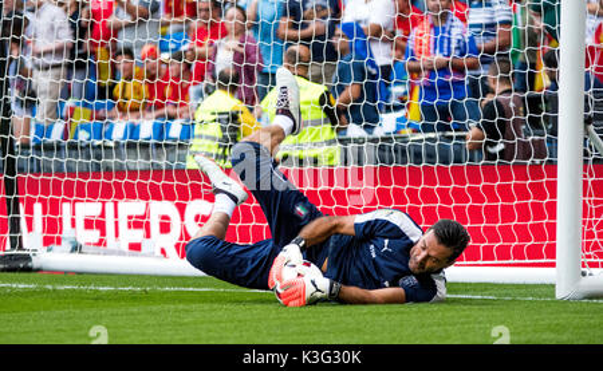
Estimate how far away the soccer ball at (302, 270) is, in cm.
1077.7
